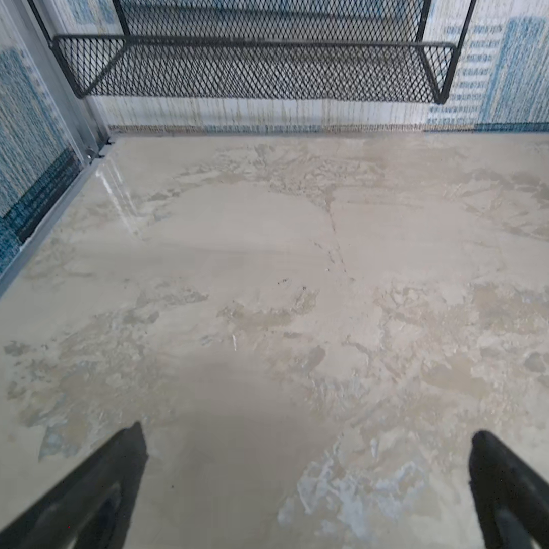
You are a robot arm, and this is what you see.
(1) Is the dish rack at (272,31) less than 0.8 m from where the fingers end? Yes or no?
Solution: yes
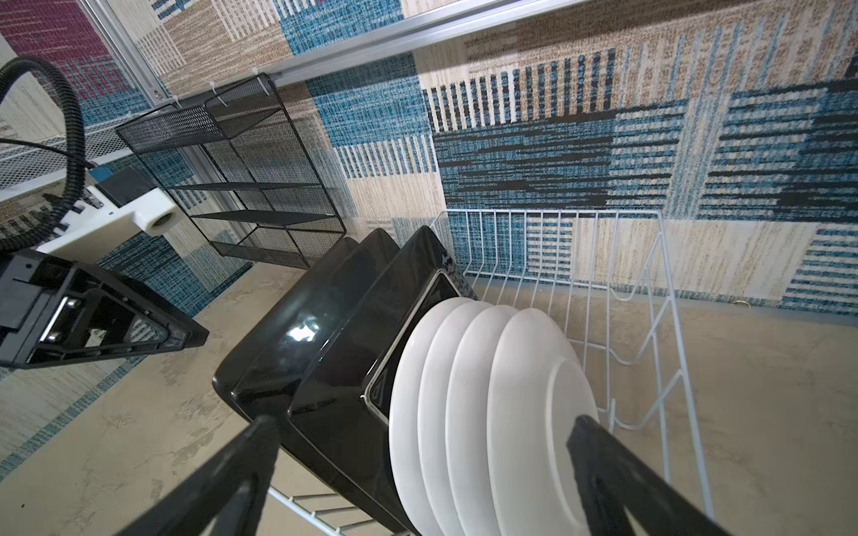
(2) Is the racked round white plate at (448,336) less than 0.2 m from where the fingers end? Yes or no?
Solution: yes
